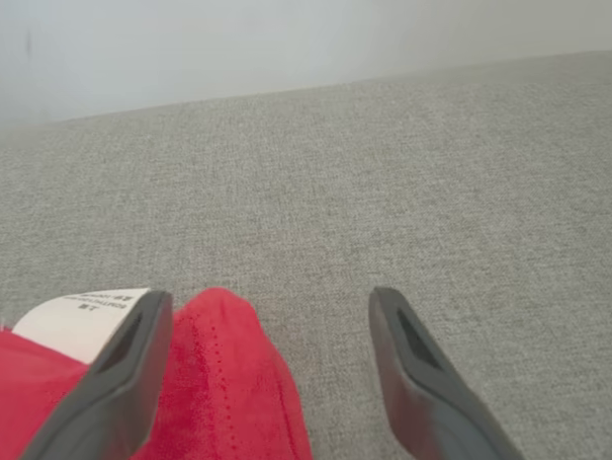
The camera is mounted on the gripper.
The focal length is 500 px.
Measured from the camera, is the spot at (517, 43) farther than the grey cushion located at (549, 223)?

Yep

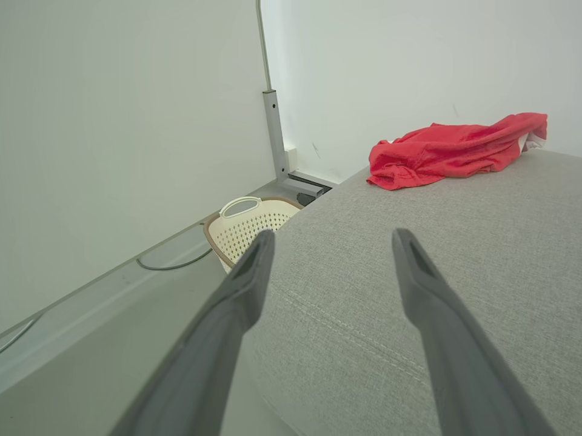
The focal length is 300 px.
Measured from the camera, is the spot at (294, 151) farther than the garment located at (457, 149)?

Yep

